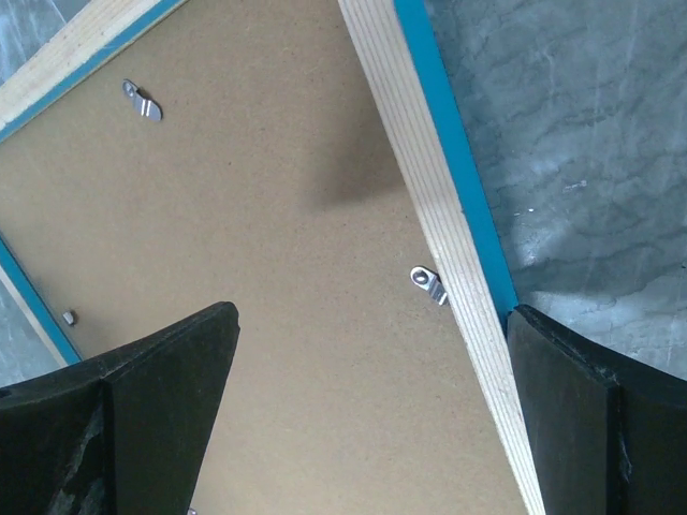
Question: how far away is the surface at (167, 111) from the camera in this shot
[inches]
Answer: approx. 7.7 inches

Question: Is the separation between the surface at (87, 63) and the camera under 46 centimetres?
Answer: yes

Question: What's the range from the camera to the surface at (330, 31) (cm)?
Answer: approx. 14.4 centimetres

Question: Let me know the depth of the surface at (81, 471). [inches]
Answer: approx. 3.1 inches

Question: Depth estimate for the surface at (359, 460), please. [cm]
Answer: approx. 23.5 centimetres

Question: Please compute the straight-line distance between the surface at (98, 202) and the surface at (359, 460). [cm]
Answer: approx. 18.7 centimetres

